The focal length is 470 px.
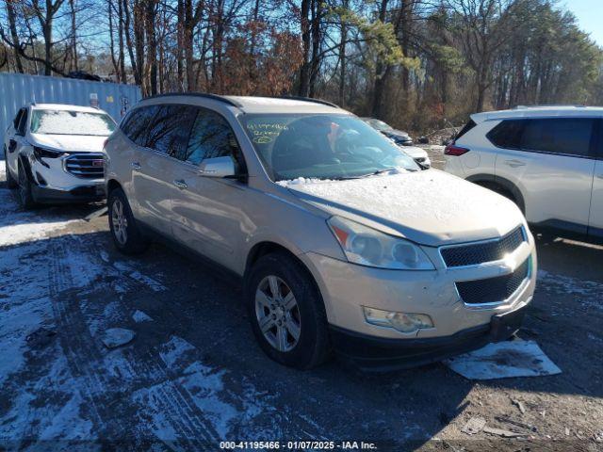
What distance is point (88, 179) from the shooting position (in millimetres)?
7652

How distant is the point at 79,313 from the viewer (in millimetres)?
4145

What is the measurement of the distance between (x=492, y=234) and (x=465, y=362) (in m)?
1.04

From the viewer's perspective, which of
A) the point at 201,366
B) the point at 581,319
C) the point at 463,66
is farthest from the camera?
the point at 463,66

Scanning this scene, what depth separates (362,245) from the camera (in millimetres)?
2803

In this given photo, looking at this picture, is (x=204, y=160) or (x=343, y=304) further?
(x=204, y=160)

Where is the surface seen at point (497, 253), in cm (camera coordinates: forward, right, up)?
(298, 124, -18)

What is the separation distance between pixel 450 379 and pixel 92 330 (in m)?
2.80

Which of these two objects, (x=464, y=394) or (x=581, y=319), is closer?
(x=464, y=394)

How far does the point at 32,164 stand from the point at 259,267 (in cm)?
595

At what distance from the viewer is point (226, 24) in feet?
52.4

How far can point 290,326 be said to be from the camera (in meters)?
3.20

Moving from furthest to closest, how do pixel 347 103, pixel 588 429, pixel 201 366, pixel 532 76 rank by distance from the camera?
pixel 532 76 → pixel 347 103 → pixel 201 366 → pixel 588 429

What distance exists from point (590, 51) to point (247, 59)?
45969mm

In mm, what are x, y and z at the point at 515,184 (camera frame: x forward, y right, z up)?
(6176, 2807, 549)

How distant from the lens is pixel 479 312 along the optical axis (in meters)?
2.81

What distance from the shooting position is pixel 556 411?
295 cm

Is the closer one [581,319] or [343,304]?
[343,304]

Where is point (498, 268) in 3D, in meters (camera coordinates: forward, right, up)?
(2.92, 1.22, -0.27)

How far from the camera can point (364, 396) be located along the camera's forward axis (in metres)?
3.04

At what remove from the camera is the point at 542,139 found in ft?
19.9

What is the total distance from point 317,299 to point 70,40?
33922mm

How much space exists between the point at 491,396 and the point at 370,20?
77.7 feet
